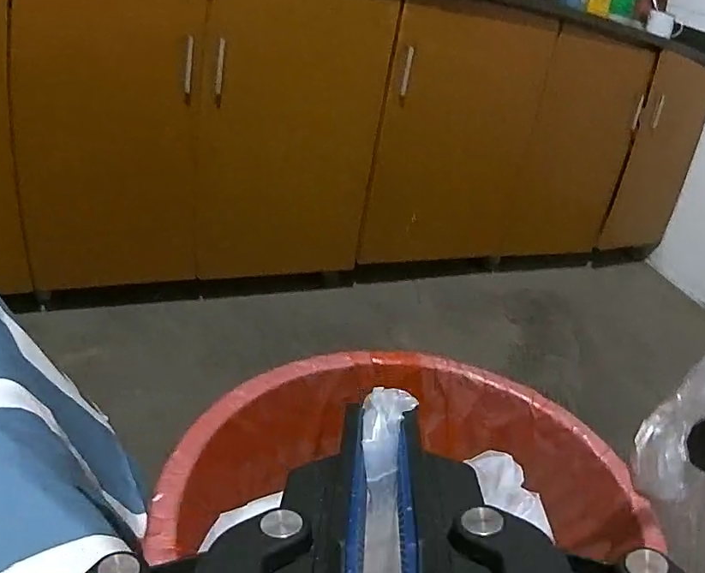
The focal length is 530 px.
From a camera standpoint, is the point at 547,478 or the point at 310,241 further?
the point at 310,241

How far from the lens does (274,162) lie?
104.2 centimetres

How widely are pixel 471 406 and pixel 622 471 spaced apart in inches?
4.46

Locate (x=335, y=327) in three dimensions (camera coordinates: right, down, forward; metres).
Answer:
(-0.038, 0.091, 1.167)

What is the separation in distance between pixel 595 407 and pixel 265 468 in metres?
0.930

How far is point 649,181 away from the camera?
141.8 cm

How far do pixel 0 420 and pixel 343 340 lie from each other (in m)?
0.905

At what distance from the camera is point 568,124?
3.987ft

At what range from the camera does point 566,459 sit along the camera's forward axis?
31.0cm

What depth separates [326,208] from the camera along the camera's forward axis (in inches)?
45.11

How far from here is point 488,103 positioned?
1.115m

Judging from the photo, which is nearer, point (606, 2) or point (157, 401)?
point (157, 401)

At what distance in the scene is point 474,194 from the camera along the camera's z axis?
1.251 m

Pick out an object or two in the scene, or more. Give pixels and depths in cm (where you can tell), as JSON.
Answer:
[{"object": "clear plastic wrapper", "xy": [382, 474]}, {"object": "red-lined waste bin", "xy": [555, 416], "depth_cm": 32.1}]

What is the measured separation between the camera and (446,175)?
3.917 ft

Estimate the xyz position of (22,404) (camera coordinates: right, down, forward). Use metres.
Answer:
(-0.202, 0.071, 0.271)

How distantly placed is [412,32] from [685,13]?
1.168m

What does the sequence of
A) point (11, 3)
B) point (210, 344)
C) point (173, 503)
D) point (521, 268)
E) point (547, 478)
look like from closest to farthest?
point (173, 503), point (547, 478), point (11, 3), point (210, 344), point (521, 268)
